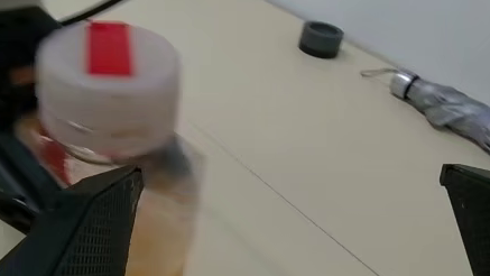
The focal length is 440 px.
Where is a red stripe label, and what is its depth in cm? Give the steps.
Position in the image: (111, 58)
Endpoints: (86, 49), (132, 49)
Span in pixels = 132 - 86 = 46 px
True span: about 1.3 cm
Distance = focal length * true span / span in pixels = 440 * 1.3 / 46 = 12.4 cm
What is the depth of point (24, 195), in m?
0.126
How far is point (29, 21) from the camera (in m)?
0.172
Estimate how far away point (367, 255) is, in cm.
35.8
